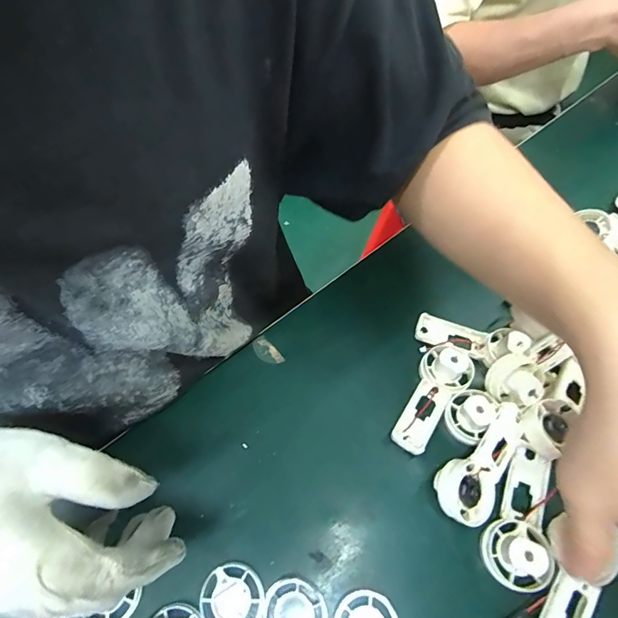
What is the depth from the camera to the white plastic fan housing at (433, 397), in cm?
30.8
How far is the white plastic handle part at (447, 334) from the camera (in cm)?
33.9
